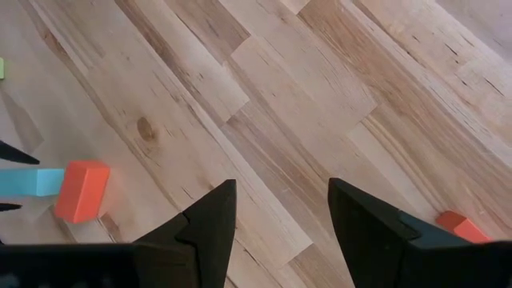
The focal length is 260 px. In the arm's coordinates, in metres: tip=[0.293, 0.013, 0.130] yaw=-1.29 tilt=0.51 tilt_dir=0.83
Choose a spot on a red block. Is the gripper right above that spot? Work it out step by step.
Red block: pixel (86, 176)
Going straight down, the gripper lands at: (314, 174)
Gap right in the picture ≈ -0.232 m
Gap up in the picture ≈ -0.005 m
Picture right, in the arm's axes = (cos(yaw), sin(yaw)) = (cos(-1.29), sin(-1.29)) = (0.277, -0.961)
Picture up, in the arm's axes = (-sin(yaw), cos(yaw)) = (0.961, 0.277)
Move = gap right × picture right + gap up × picture up = -0.232 × (0.277, -0.961) + (-0.005) × (0.961, 0.277) = (-0.069, 0.222) m
New position = tip + move = (0.293, 0.013) + (-0.069, 0.222) = (0.224, 0.235) m
Length of the move = √((-0.069)² + 0.222²) = 0.232 m
Lined up (within 0.02 m)? 0.232 ≥ 0.02, so no
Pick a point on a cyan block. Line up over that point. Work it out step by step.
Cyan block: pixel (24, 182)
Going straight down, the gripper lands at: (314, 174)
Gap right in the picture ≈ -0.314 m
Gap up in the picture ≈ -0.014 m
Picture right, in the arm's axes = (cos(yaw), sin(yaw)) = (cos(-1.29), sin(-1.29)) = (0.277, -0.961)
Picture up, in the arm's axes = (-sin(yaw), cos(yaw)) = (0.961, 0.277)
Move = gap right × picture right + gap up × picture up = -0.314 × (0.277, -0.961) + (-0.014) × (0.961, 0.277) = (-0.100, 0.298) m
New position = tip + move = (0.293, 0.013) + (-0.100, 0.298) = (0.193, 0.311) m
Length of the move = √((-0.100)² + 0.298²) = 0.314 m
Lined up before the move (within 0.02 m)? 0.314 ≥ 0.02, so no
